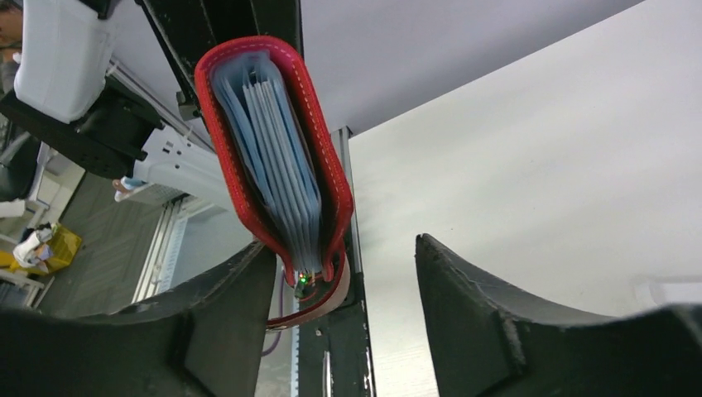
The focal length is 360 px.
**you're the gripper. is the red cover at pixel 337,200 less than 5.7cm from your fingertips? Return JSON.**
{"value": true}

